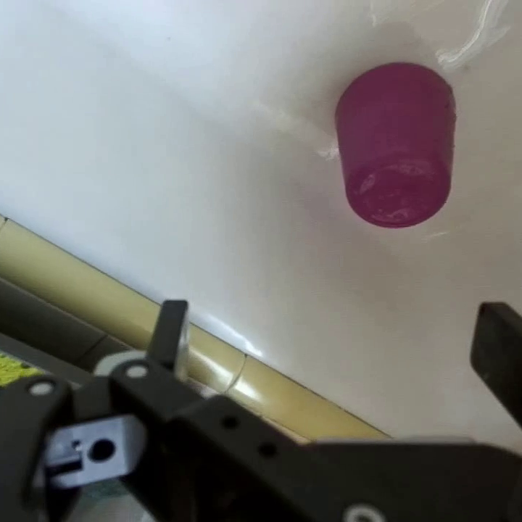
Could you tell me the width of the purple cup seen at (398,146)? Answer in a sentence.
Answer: I'd put it at 6.4 cm.
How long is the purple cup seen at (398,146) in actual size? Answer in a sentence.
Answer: I'd put the purple cup seen at (398,146) at 10.3 cm.
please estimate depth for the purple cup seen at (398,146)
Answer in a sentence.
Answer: I'd estimate 28.8 cm.
